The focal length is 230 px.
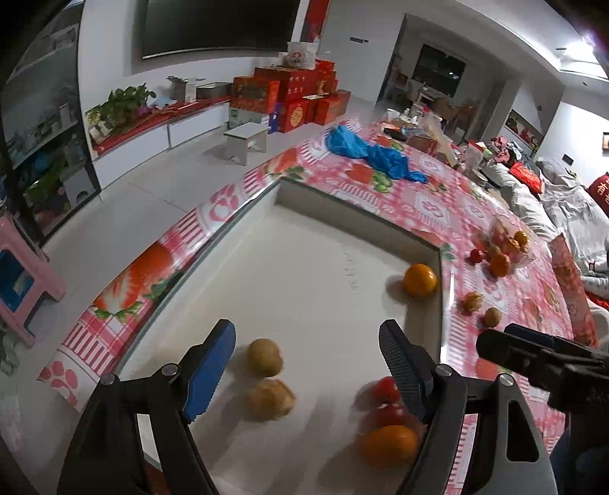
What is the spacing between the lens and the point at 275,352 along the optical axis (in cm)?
15.3

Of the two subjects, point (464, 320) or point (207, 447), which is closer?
point (207, 447)

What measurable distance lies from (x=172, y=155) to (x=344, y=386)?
5.408 ft

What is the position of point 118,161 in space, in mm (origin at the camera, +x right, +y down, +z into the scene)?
(-1059, -558, 918)

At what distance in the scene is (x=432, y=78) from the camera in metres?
3.384

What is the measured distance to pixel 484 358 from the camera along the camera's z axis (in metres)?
0.102

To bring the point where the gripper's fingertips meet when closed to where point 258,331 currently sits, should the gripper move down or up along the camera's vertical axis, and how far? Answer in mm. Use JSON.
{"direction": "down", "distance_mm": 22}

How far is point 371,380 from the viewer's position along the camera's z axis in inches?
6.62

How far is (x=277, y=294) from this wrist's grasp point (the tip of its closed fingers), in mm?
77

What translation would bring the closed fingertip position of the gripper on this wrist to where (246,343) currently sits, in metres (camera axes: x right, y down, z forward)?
(-0.046, 0.029, 0.039)

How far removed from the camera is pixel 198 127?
138.0 cm

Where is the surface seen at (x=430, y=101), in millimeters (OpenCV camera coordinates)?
(2585, -3327, 3570)

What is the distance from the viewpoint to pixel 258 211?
0.245 metres

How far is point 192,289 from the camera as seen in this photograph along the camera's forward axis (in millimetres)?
173

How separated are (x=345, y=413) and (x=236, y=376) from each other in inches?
3.39

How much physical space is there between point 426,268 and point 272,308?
158mm

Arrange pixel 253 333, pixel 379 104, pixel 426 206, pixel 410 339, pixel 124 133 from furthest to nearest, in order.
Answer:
pixel 379 104 → pixel 124 133 → pixel 426 206 → pixel 410 339 → pixel 253 333

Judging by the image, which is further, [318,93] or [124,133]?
[318,93]

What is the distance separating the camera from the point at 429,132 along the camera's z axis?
701mm

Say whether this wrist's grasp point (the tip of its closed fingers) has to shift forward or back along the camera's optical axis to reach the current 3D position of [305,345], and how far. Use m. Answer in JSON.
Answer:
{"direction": "forward", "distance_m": 0.048}

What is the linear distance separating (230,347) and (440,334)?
16.8cm

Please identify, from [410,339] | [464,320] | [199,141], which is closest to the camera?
[410,339]

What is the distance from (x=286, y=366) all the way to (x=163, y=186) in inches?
50.71

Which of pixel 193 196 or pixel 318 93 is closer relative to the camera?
pixel 193 196

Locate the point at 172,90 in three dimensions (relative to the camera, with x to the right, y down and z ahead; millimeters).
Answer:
(-984, -1254, 1178)

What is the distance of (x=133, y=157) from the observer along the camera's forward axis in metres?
1.003

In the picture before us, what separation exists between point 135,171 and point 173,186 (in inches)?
14.05
